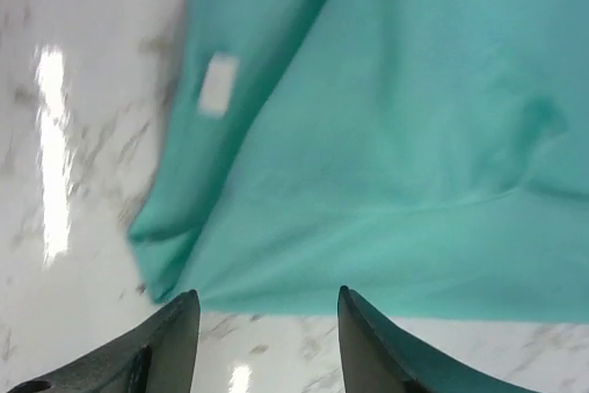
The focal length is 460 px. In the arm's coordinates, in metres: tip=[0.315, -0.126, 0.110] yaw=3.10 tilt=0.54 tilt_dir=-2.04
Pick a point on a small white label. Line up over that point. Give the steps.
Small white label: at (216, 91)
Where the gripper would land: (220, 207)
Gap right in the image ≈ 0.001 m
Gap up in the image ≈ 0.059 m
Image right, in the arm's axes = (cos(yaw), sin(yaw)) = (cos(3.10), sin(3.10)) = (-0.999, 0.042)
Image up, in the arm's axes = (-sin(yaw), cos(yaw)) = (-0.042, -0.999)
Move = gap right × image right + gap up × image up = 0.001 × (-0.999, 0.042) + 0.059 × (-0.042, -0.999) = (-0.003, -0.059) m
New position = tip + move = (0.315, -0.126) + (-0.003, -0.059) = (0.312, -0.185) m
Distance to move = √((-0.003)² + (-0.059)²) = 0.059 m
Already lined up (within 0.02 m)? 0.059 ≥ 0.02, so no
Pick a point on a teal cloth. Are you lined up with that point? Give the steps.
Teal cloth: at (420, 148)
Where the gripper would land: (220, 207)
Gap right in the image ≈ 0.115 m
Gap up in the image ≈ 0.026 m
Image right, in the arm's axes = (cos(yaw), sin(yaw)) = (cos(3.10), sin(3.10)) = (-0.999, 0.042)
Image up, in the arm's axes = (-sin(yaw), cos(yaw)) = (-0.042, -0.999)
Move = gap right × image right + gap up × image up = 0.115 × (-0.999, 0.042) + 0.026 × (-0.042, -0.999) = (-0.116, -0.021) m
New position = tip + move = (0.315, -0.126) + (-0.116, -0.021) = (0.199, -0.147) m
Distance to move = √((-0.116)² + (-0.021)²) = 0.118 m
Lined up (within 0.02 m)? 0.118 ≥ 0.02, so no
